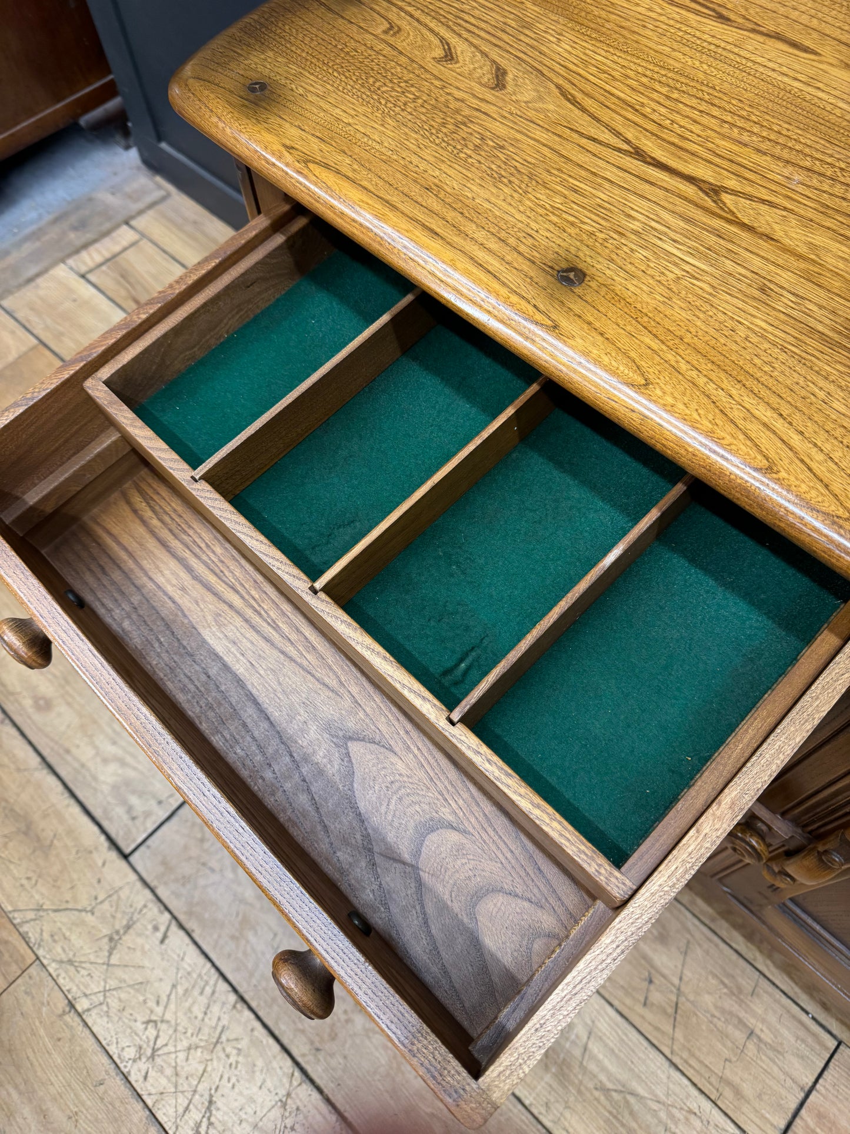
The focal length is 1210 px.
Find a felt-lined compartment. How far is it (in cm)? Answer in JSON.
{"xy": [511, 548], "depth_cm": 63.0}
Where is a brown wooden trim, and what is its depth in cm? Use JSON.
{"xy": [376, 665], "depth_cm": 57.7}
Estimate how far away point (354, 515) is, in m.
0.65
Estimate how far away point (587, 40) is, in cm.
59.3
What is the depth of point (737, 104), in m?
0.56
